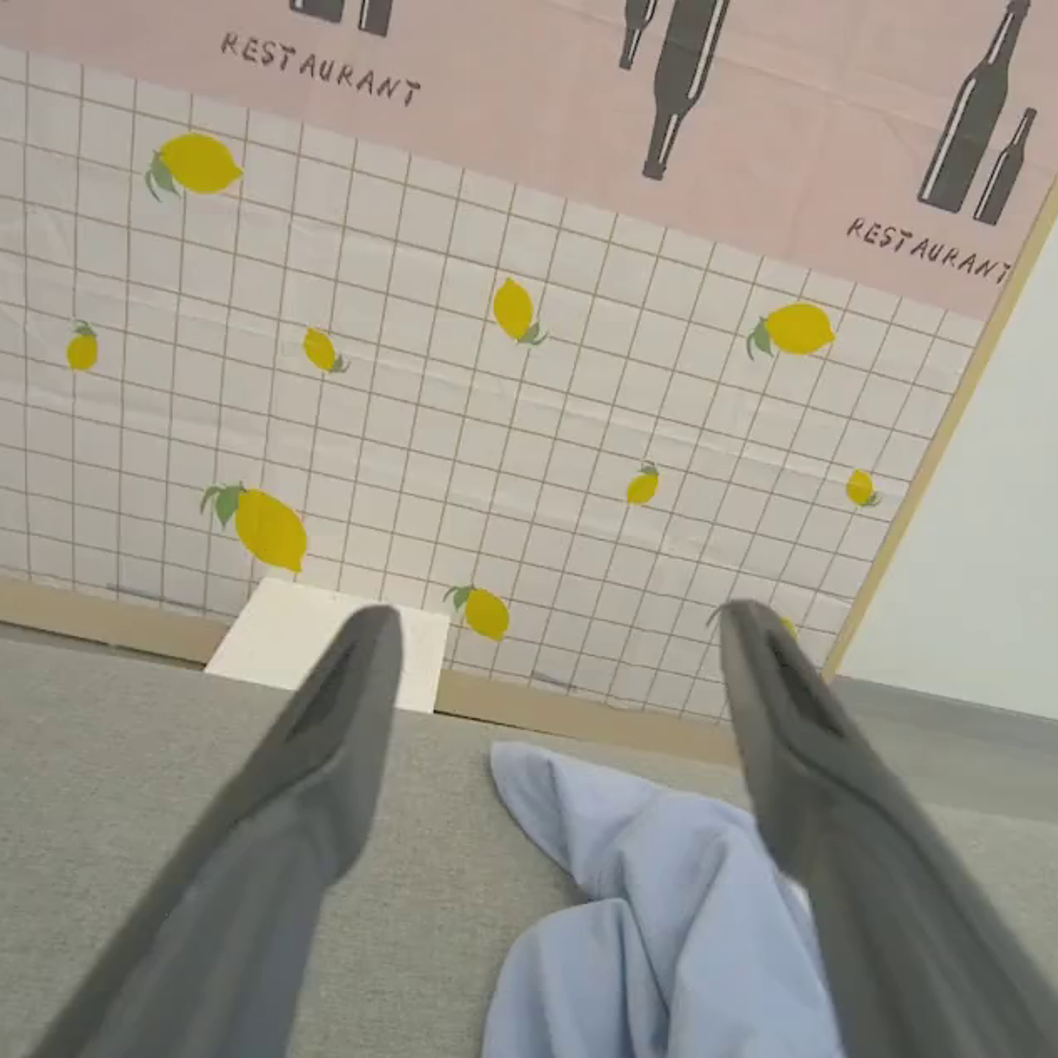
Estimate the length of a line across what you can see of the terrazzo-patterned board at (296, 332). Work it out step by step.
Physical size ≈ 53.8 cm
Edge pixels: (228, 615), (344, 134)
Size in the image = sqrt((344 - 228)^2 + (615 - 134)^2) = 495 px
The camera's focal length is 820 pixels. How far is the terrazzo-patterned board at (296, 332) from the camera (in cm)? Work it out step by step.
Distance = focal length * physical size / size in the image = 820 * 53.8 / 495 = 89.1 cm
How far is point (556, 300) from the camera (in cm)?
81.2
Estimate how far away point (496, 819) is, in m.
0.39
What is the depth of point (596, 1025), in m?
0.30
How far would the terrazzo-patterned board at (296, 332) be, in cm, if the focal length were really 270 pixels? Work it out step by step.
Distance = focal length * physical size / size in the image = 270 * 53.8 / 495 = 29.3 cm
